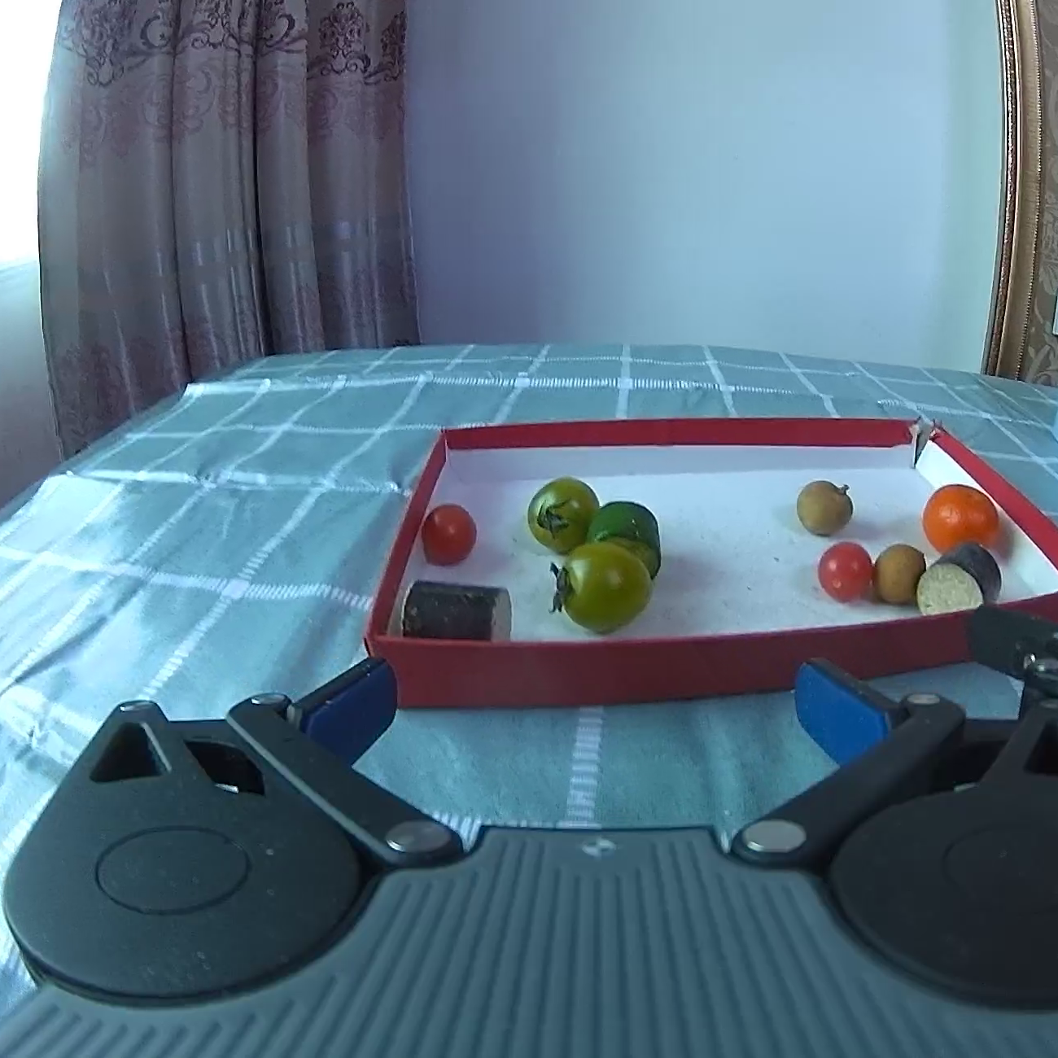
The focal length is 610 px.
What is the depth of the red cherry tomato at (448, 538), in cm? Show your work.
True size ≈ 2.9 cm
Opposite edges: (448, 504), (448, 566)
Size in the image = 566 - 504 = 62 px
Depth = focal length · true size / size in the image = 610 · 2.9 / 62 = 28.5 cm
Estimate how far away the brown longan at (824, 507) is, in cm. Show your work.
True size ≈ 2.9 cm
Opposite edges: (824, 480), (824, 536)
Size in the image = 536 - 480 = 56 px
Depth = focal length · true size / size in the image = 610 · 2.9 / 56 = 31.6 cm
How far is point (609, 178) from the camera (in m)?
1.088
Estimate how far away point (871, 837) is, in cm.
5.6
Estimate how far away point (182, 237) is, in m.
0.704
